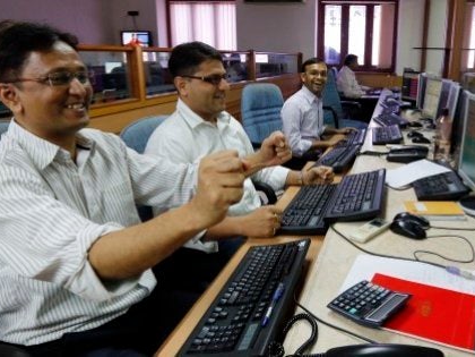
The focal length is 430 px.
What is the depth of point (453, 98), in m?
2.31
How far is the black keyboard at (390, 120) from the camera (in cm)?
364.1
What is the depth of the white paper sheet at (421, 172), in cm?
186.9
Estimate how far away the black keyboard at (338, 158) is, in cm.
227.9
